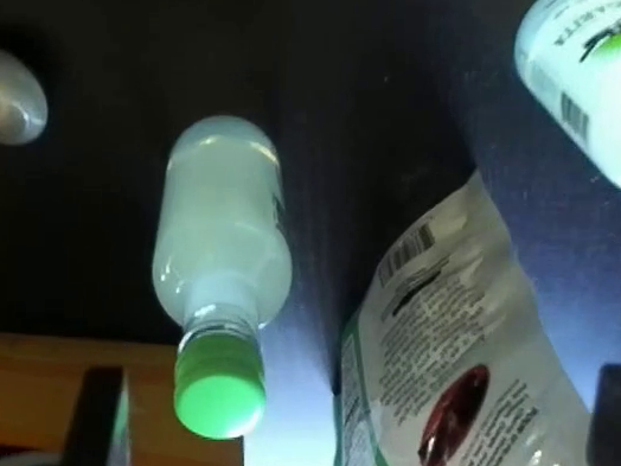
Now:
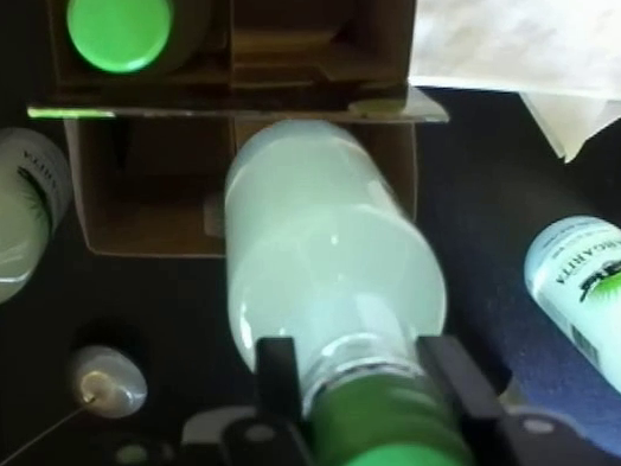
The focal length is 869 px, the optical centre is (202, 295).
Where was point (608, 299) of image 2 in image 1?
[615, 57]
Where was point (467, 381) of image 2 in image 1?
on the gripper
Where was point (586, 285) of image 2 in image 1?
[590, 43]
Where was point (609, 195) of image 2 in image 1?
out of view
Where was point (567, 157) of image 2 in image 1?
out of view
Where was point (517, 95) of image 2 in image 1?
out of view
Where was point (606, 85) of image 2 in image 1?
out of view
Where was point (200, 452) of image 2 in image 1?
on the gripper
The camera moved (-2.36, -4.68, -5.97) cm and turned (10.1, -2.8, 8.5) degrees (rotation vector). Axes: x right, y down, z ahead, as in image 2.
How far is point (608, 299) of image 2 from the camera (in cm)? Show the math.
In image 1: (615, 57)
Lens distortion: small
Corrected for the turn = (615, 57) rotated by (-10.1, 2.8, -8.5) degrees = (623, 152)
Disparity in y = 152 − 299 = -147 px
Pixels from centre = 152 − 295 = -143 px
Depth = (focal length × move down − pixels from centre × move ahead) ÷ disparity = (869 × (-4.68) − (-143) × (-5.97)) ÷ (-147) = (-4066.92 − 853.71) ÷ (-147) = -4920.63 ÷ (-147) = 33.5 cm
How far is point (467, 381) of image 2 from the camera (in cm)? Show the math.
In image 1: it moves with the camera, so can't triangulate
Estimated depth ≈ 14.9 cm
